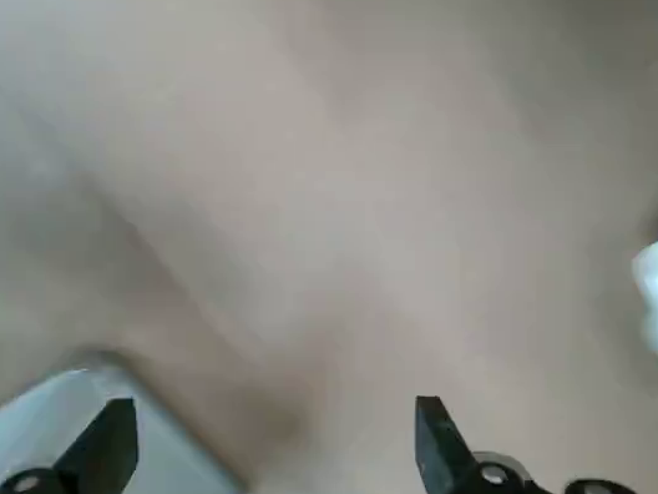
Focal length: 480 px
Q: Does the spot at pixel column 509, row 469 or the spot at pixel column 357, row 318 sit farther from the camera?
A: the spot at pixel column 357, row 318
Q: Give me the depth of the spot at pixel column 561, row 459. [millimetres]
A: 309 millimeters
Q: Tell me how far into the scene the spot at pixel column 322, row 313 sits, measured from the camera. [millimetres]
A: 277 millimeters
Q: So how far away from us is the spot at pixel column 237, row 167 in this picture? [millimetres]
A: 244 millimeters
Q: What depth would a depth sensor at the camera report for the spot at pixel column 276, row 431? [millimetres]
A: 317 millimeters
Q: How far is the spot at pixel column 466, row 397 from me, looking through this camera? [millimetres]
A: 294 millimeters
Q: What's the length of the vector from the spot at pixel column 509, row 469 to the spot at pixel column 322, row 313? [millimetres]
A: 181 millimeters
